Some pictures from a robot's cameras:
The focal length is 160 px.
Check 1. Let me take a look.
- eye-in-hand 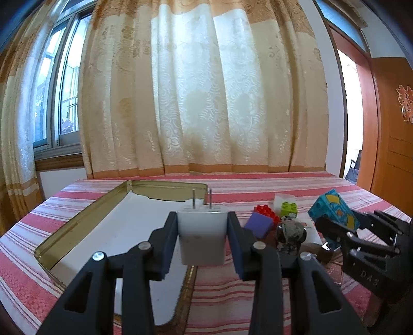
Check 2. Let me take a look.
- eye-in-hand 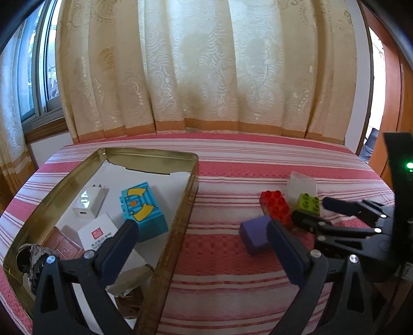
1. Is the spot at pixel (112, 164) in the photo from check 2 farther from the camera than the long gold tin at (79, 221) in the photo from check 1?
yes
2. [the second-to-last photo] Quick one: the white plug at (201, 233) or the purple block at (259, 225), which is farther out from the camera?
the purple block
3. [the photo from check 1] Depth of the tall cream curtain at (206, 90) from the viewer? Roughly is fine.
47 cm
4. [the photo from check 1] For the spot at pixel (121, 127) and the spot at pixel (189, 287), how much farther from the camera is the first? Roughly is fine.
36 cm
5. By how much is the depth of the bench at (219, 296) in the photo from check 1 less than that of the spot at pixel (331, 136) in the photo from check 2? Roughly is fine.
33 cm
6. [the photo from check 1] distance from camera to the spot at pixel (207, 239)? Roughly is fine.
11 cm
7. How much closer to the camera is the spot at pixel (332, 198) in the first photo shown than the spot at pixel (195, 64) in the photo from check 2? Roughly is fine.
21 cm
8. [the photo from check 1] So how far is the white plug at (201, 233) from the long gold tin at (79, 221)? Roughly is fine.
22 cm
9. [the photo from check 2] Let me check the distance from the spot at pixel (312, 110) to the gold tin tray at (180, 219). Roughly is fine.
55 cm
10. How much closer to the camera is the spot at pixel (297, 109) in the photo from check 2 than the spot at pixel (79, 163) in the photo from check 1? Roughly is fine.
14 cm
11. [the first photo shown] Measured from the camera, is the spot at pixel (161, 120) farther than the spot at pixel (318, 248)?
yes
